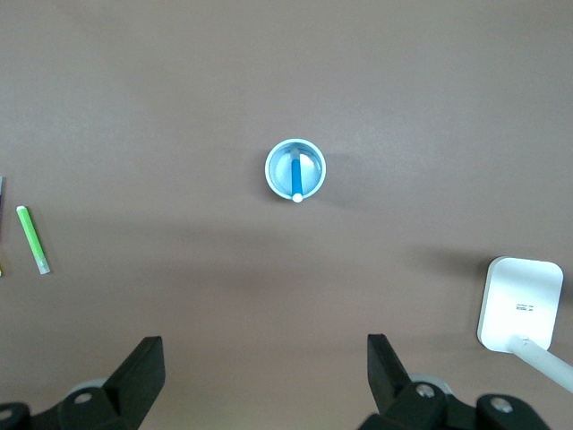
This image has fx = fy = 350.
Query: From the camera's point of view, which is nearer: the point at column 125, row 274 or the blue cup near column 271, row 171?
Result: blue cup near column 271, row 171
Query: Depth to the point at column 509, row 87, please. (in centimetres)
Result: 57.0
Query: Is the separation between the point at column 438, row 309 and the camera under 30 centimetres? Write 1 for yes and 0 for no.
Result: 0
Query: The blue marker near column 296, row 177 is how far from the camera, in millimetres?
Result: 515
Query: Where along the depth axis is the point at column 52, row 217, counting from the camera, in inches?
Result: 25.2
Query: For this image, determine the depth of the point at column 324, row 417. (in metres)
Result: 0.651
